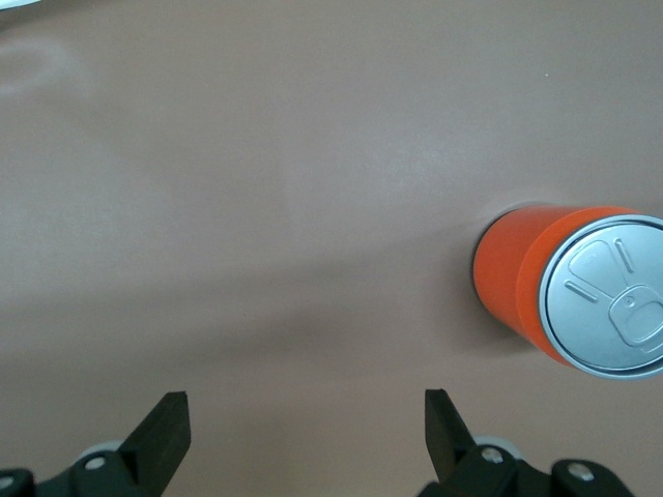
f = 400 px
Input: depth from camera for the spot at (113,132)
A. 125.7 cm
B. 60.9 cm
Output: B
Input: What's the z-distance of the spot at (520,390) from the camera?
A. 61.6 cm
B. 34.5 cm
C. 19.3 cm
D. 10.8 cm
Output: A
Input: What's the camera depth reading for the spot at (385,52)?
A. 118.1 cm
B. 56.9 cm
Output: B
